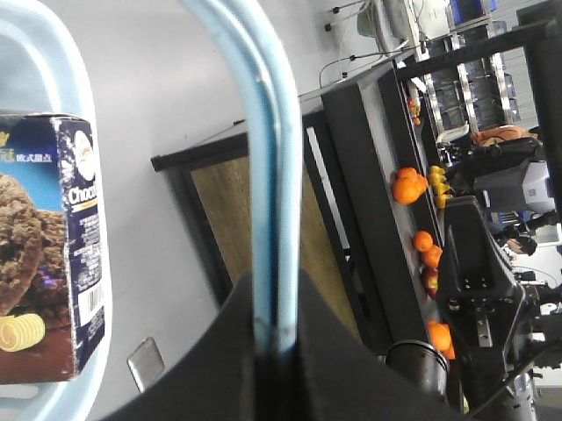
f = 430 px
Q: Quick one: depth of point column 146, row 186? Reply in plain English.
A: Along the camera's viewing axis, point column 146, row 186 is 1423 millimetres out.
Q: depth of point column 349, row 156
Reply in plain English.
A: The range from the camera to point column 349, row 156 is 1120 millimetres.
Q: Point column 531, row 309 — depth? Reply in plain English.
A: The depth of point column 531, row 309 is 347 millimetres.
Q: What distance is there between point column 349, row 156 and point column 146, row 186? Reply in plain English.
A: The segment joining point column 349, row 156 and point column 146, row 186 has a length of 687 millimetres.
Q: Where along the depth axis is point column 216, row 305, counting from the camera? Reply in plain English.
A: Seen from the camera, point column 216, row 305 lies at a depth of 1620 millimetres.
Q: For this image, determine the depth of point column 353, row 191. Reply in plain English.
A: The range from the camera to point column 353, row 191 is 1148 millimetres.
Q: Depth estimate for point column 276, row 281, please. Reply in plain English.
A: In this image, the depth of point column 276, row 281 is roughly 84 millimetres.
